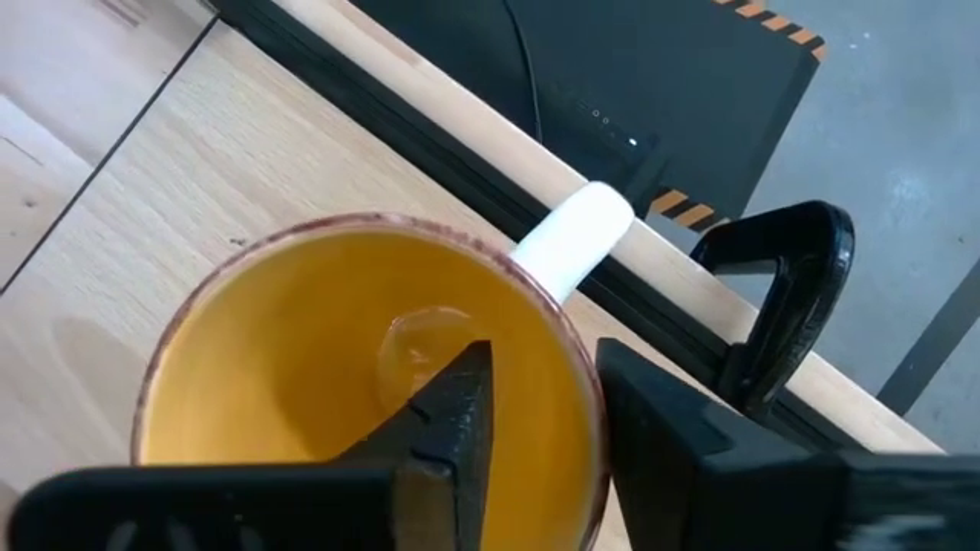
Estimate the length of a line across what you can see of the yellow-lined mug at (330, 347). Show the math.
Physical size ≈ 7.9 cm
Endpoints: (163, 332), (593, 371)
Size in pixels = sqrt((593 - 163)^2 + (371 - 332)^2) = 432 px
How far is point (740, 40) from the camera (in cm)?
103.0
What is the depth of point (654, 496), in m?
0.074
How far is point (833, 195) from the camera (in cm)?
106.4
